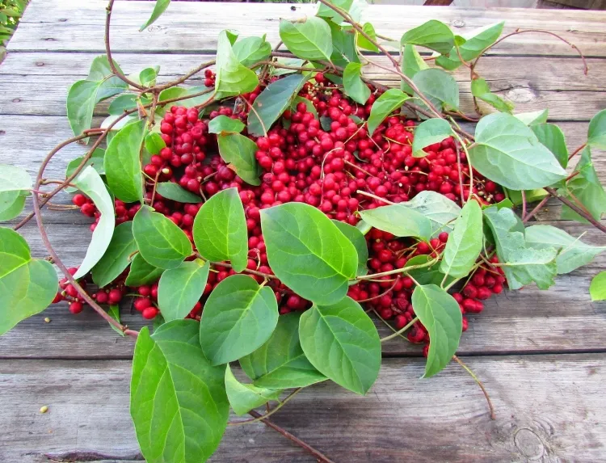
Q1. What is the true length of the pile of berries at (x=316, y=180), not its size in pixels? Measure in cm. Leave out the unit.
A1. 43.7

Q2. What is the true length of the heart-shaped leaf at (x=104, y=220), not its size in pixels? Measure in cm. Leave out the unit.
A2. 8.6

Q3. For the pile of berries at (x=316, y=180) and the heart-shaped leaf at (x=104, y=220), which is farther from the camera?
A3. pile of berries

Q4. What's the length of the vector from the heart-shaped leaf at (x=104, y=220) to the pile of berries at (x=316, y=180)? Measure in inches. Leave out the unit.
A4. 8.4

